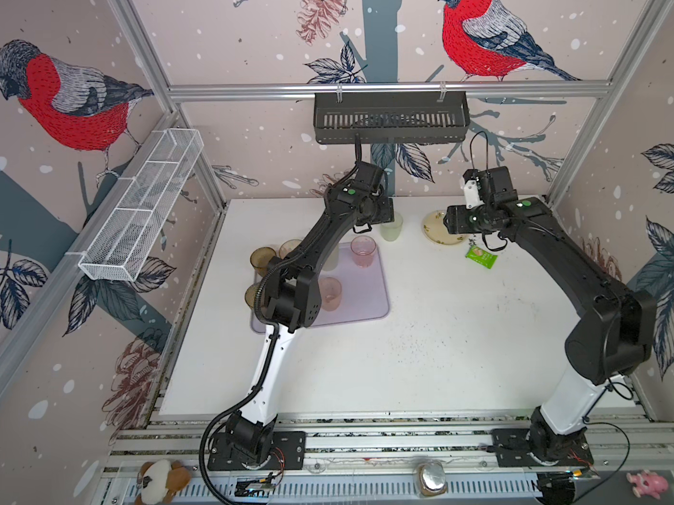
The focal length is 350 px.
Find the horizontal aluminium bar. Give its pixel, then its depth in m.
(511, 87), 0.929 m
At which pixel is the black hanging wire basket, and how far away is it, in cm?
(340, 117), 95.2 cm
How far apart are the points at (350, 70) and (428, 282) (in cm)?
62.9
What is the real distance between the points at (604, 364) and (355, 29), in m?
0.859
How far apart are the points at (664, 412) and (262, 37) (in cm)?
131.6
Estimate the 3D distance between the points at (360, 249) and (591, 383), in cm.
67.4
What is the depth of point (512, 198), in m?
0.677
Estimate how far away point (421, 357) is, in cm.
88.0
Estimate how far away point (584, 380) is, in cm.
50.9
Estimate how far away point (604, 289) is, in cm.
48.8
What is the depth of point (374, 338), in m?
0.909
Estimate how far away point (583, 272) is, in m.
0.513
